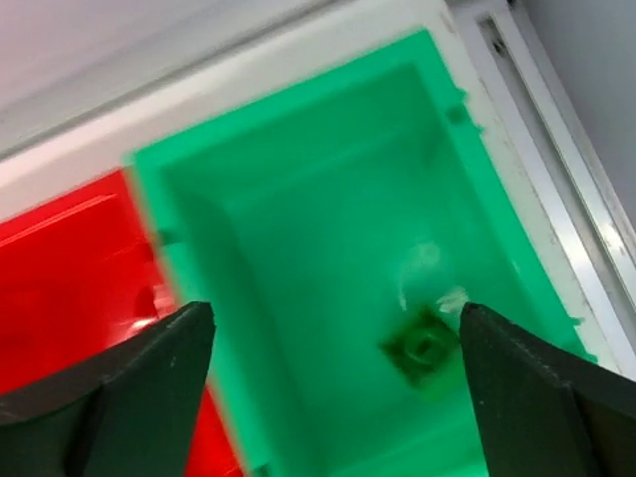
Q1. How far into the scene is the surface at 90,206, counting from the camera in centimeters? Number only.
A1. 20.1

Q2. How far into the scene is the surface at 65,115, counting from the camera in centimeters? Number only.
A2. 29.9

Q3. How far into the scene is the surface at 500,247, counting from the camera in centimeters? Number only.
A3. 18.1

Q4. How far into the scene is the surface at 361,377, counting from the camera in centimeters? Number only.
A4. 25.6

